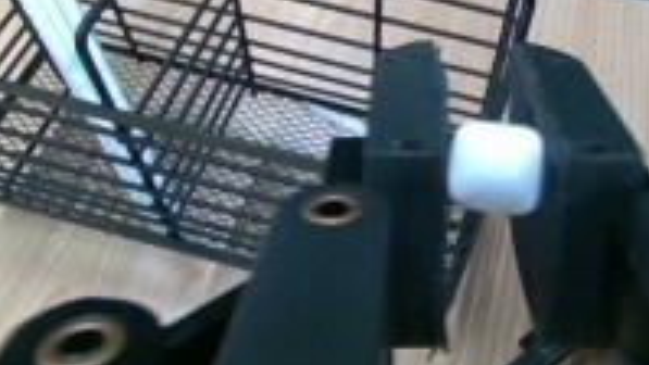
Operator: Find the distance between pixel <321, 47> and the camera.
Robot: Approximately 35 centimetres.
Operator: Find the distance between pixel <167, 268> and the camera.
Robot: Approximately 31 centimetres.
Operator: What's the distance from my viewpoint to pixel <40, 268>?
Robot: Approximately 32 centimetres.
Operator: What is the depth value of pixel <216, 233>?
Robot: Approximately 31 centimetres.
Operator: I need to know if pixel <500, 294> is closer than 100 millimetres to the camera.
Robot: No.
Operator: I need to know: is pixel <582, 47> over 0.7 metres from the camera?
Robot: No.
